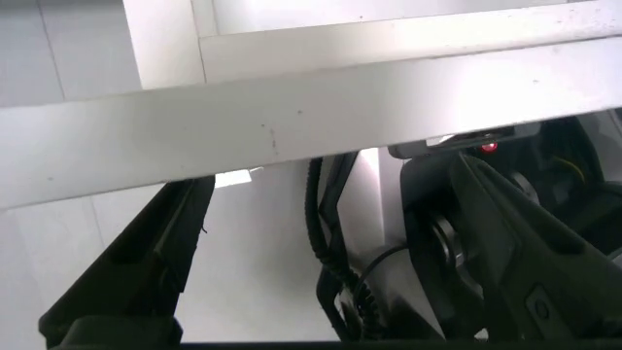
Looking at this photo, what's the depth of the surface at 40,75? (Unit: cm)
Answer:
52.0 centimetres.
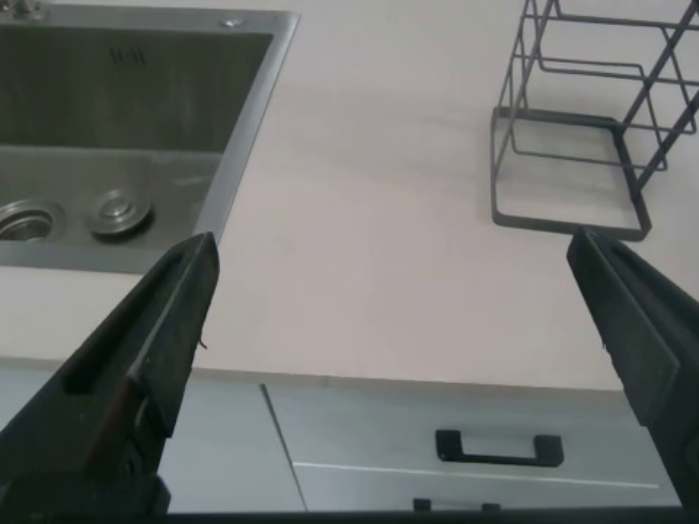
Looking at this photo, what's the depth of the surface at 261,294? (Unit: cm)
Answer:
32.1 centimetres.
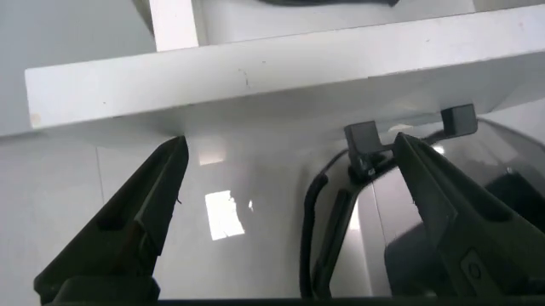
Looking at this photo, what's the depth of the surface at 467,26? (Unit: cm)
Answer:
10.5 centimetres.
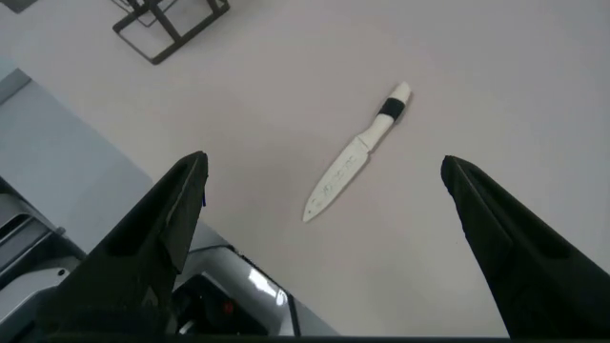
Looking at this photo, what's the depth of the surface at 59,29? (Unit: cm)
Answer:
51.7 centimetres.
